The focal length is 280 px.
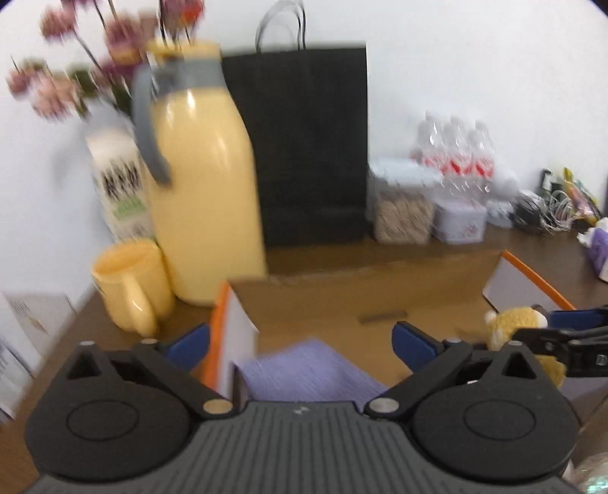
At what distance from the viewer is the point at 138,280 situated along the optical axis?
27.2cm

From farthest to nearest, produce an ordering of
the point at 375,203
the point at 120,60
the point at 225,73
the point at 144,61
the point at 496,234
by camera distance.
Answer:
the point at 496,234, the point at 375,203, the point at 225,73, the point at 144,61, the point at 120,60

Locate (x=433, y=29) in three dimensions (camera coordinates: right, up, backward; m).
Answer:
(0.268, 0.458, -0.397)

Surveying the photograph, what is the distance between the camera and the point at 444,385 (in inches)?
2.76

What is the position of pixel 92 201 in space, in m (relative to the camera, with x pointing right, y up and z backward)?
(-0.489, 0.122, -0.523)

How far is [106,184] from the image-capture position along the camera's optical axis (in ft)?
1.094

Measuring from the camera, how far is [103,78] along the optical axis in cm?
30.1

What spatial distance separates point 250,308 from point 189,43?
0.299 meters

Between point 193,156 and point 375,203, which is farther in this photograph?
point 375,203

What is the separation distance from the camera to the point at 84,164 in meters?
0.480

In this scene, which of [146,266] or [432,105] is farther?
[432,105]

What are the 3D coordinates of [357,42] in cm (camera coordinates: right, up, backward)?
(10.3, 39.8, -41.9)

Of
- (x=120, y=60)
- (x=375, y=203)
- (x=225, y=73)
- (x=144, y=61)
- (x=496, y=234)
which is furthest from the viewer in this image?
(x=496, y=234)

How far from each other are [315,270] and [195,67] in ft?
1.043

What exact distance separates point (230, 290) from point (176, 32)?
33.4 cm

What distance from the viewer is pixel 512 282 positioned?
271 mm

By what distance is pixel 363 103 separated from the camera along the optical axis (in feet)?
1.219

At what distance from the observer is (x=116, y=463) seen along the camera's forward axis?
0.034m

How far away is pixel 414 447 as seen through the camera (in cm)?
4.5

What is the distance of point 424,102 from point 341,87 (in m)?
0.230

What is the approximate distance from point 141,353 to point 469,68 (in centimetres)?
69.5

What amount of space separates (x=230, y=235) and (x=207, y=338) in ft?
0.677

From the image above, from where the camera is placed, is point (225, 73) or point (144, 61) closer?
point (144, 61)
